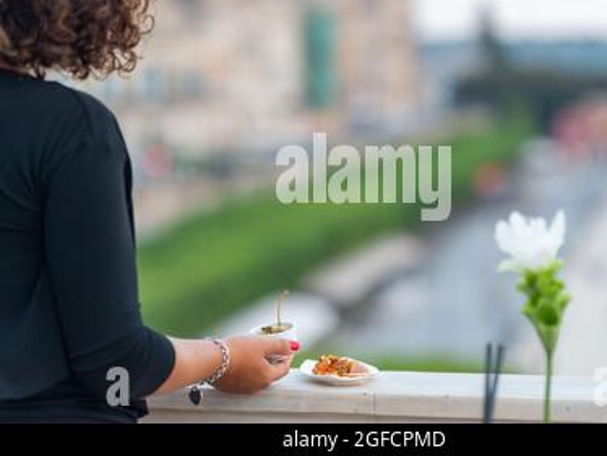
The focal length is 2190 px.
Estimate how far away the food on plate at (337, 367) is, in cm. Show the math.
Edge pixels: (314, 365), (362, 369)
Physical size ≈ 6.6 cm
Size in pixels = √((362 − 314)² + (369 − 365)²) = 48 px
Depth = focal length × physical size / size in pixels = 2190 × 6.6 / 48 = 301.1 cm
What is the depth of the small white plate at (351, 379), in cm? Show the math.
Edge pixels: (298, 371), (379, 371)
Physical size ≈ 10.9 cm
Size in pixels = 379 − 298 = 81 px
Depth = focal length × physical size / size in pixels = 2190 × 10.9 / 81 = 294.7 cm
